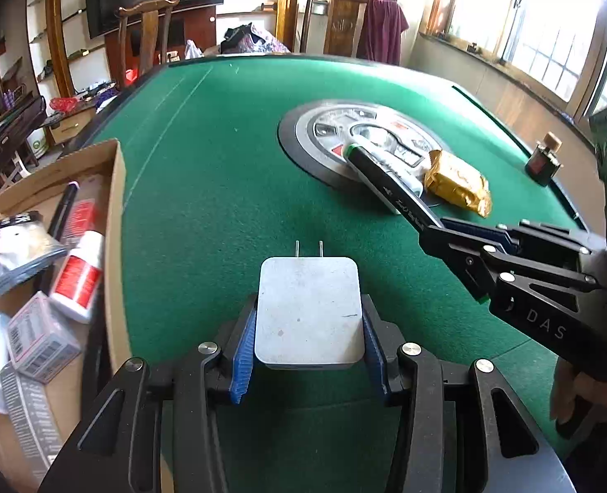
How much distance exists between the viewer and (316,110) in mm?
314

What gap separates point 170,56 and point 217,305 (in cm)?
235.4

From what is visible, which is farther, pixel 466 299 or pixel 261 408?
pixel 466 299

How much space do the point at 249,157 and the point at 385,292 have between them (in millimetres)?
177

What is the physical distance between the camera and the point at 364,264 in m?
0.177

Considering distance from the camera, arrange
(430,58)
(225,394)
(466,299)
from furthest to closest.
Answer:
1. (430,58)
2. (466,299)
3. (225,394)

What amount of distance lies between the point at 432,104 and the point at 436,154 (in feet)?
0.873

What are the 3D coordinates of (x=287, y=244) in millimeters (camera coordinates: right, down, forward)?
(-11, -2, 182)

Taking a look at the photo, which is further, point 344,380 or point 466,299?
point 466,299

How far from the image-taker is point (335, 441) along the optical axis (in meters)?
0.108

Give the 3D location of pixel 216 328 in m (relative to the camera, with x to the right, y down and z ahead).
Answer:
(-0.052, 0.049, 0.141)

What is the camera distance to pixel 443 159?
0.225 meters

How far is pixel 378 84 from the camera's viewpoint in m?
0.425

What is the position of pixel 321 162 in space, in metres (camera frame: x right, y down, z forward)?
(0.017, -0.083, 0.241)

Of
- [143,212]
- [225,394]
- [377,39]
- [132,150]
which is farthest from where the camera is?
[377,39]

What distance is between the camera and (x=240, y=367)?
0.256ft

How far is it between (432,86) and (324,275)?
2.122 ft

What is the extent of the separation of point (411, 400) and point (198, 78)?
21.74 inches

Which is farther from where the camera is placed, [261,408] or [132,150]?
[132,150]

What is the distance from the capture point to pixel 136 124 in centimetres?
28.2

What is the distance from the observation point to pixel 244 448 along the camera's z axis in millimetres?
102

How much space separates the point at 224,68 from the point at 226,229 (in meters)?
0.460

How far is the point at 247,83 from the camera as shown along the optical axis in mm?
368
